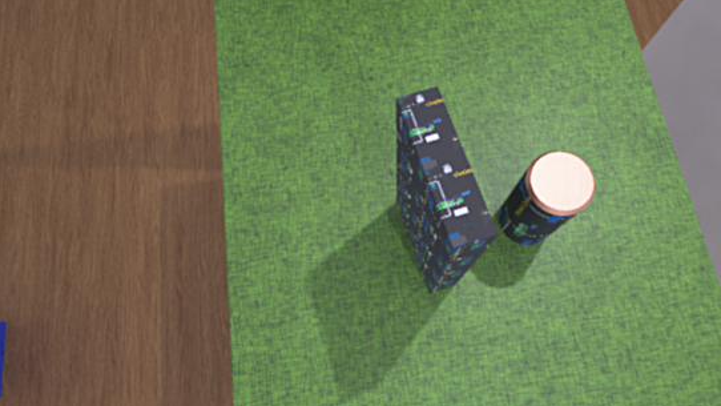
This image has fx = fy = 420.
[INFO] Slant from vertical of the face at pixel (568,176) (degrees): 90
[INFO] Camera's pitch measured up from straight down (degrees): 20
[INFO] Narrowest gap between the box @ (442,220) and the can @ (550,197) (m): 0.075
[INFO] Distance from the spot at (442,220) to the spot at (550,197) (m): 0.157
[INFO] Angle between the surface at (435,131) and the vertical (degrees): 90
